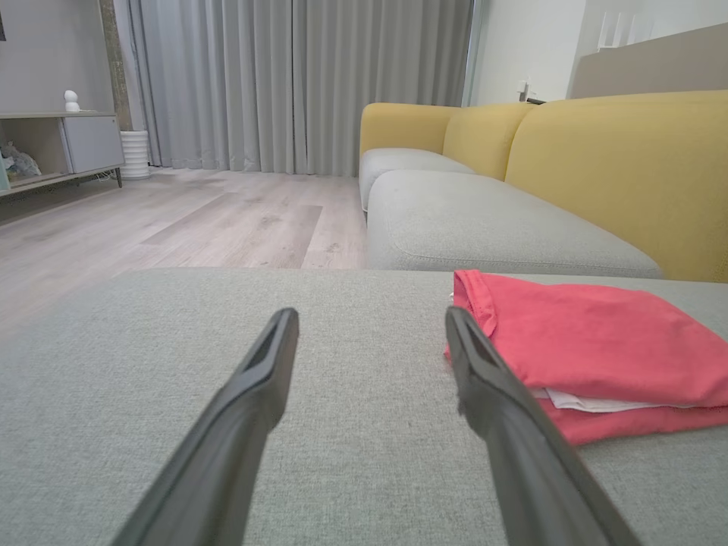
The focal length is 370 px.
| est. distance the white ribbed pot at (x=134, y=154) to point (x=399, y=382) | 3.29 m. |
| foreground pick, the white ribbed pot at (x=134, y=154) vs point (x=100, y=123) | Point (x=100, y=123). |
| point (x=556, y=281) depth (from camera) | 0.49 m. |
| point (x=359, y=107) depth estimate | 3.48 m. |
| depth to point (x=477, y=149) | 2.01 m. |
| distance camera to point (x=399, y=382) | 0.26 m. |
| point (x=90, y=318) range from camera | 0.35 m. |
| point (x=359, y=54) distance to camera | 3.33 m. |
